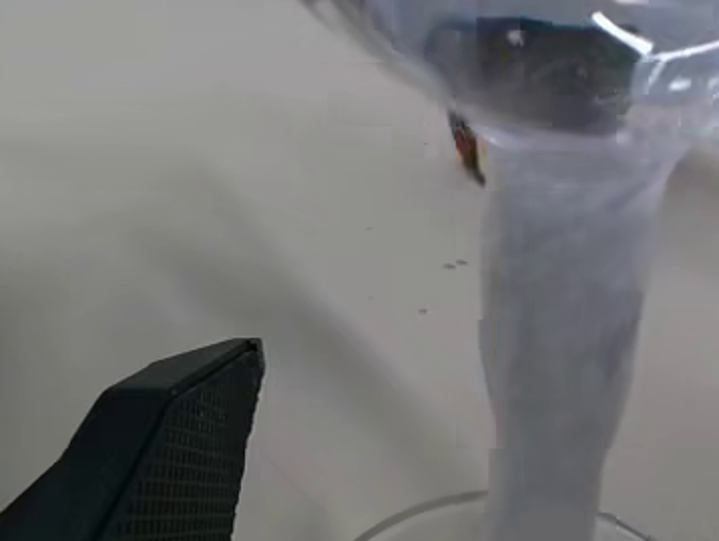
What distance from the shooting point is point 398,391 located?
188 millimetres

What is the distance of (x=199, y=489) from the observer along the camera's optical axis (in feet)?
0.262

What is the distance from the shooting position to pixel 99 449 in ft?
0.232

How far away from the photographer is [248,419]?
0.097 metres

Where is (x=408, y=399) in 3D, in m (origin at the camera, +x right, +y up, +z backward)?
(0.012, -0.030, -0.184)

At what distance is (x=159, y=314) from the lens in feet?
0.727

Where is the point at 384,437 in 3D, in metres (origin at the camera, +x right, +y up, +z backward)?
(0.006, -0.037, -0.173)

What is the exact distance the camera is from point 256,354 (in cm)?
10.0

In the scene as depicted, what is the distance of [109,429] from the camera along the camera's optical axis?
0.240 feet

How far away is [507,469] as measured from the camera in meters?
0.108

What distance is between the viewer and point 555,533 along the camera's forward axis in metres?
0.110

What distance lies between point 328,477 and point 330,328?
5.6cm

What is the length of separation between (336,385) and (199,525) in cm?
11.3

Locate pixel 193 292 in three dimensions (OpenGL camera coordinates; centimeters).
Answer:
(-4.7, -0.6, -23.2)
